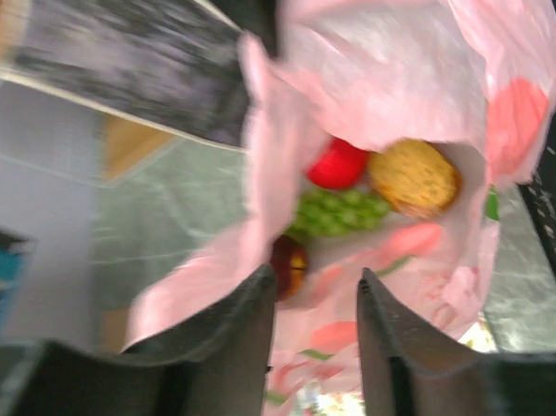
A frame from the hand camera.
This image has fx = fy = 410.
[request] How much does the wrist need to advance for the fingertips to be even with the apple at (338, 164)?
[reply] 242 mm or so.
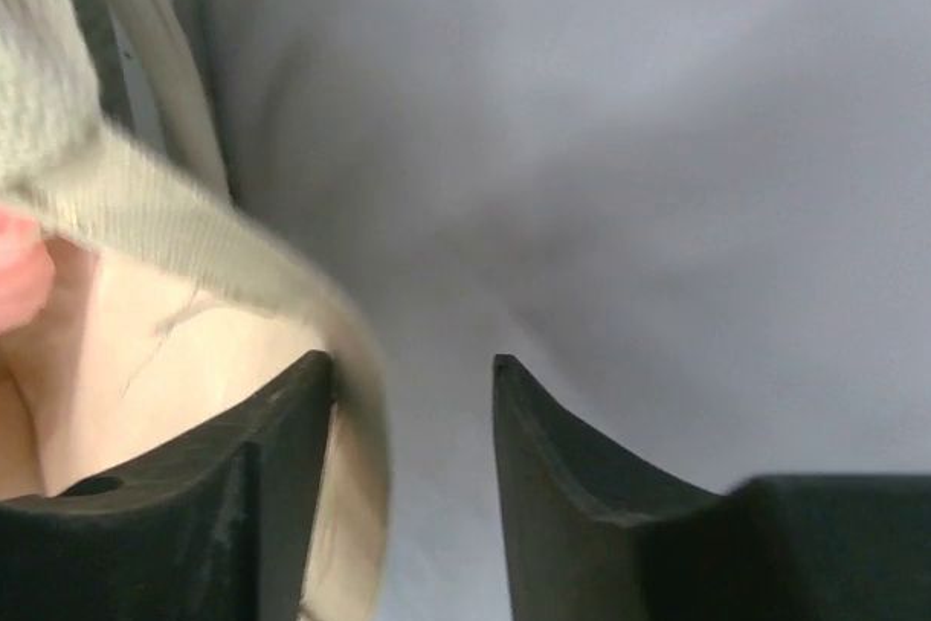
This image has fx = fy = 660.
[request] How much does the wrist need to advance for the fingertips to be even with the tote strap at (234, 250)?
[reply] 11 mm or so.
